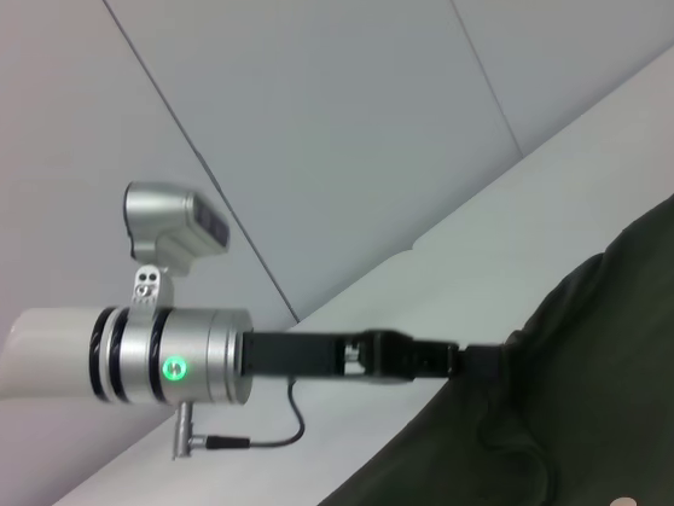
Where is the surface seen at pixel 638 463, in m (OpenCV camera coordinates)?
(0.158, 0.110, 0.387)

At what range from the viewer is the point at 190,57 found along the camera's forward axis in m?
0.797

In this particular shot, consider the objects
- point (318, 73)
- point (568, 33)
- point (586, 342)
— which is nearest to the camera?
point (586, 342)

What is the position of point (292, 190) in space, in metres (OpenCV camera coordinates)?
(-0.052, -0.074, 0.863)

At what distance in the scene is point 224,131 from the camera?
82.1cm

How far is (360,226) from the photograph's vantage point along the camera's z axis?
906mm

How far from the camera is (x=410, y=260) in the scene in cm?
86.2

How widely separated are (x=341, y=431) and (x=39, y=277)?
14.52 inches

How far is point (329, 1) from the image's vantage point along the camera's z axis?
858mm

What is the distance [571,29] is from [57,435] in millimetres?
826

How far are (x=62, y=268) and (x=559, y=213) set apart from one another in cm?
51.4

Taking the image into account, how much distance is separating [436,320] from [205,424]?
0.259 meters

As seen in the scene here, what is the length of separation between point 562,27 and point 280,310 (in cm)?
54.7

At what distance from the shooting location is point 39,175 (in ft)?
2.435

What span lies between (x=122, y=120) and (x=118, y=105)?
0.59 inches

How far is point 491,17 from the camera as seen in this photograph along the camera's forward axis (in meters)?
0.954

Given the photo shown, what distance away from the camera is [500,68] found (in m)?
0.971

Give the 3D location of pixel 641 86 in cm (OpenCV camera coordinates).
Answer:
(40.8, -22.3, 98.9)

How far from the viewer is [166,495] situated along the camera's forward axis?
64.4 cm

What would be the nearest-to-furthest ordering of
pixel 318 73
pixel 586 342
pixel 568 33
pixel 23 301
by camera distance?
pixel 586 342
pixel 23 301
pixel 318 73
pixel 568 33

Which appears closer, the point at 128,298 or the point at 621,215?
the point at 621,215

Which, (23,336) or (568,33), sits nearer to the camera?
(23,336)

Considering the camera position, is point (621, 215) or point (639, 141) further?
point (639, 141)
